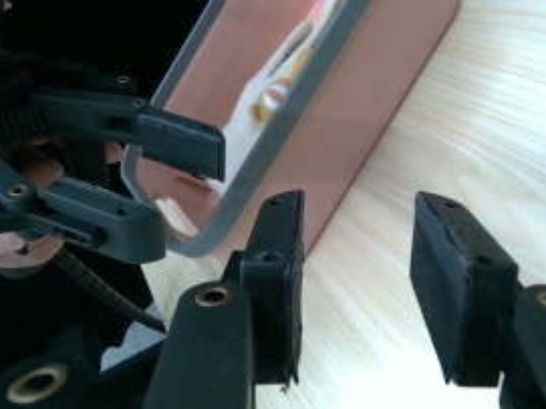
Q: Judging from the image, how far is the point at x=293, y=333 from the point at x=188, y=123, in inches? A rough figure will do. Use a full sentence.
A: Between the point at x=293, y=333 and the point at x=188, y=123, the distance is 5 in.
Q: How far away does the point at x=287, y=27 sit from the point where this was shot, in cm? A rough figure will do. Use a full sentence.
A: In camera coordinates, the point at x=287, y=27 has a depth of 42 cm.
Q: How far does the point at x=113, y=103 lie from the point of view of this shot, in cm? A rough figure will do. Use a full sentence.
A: The z-distance from the camera to the point at x=113, y=103 is 20 cm.
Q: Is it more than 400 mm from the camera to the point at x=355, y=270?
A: No
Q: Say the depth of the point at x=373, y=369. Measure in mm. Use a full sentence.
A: The range from the camera to the point at x=373, y=369 is 247 mm.
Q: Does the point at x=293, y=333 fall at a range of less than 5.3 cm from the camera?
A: No
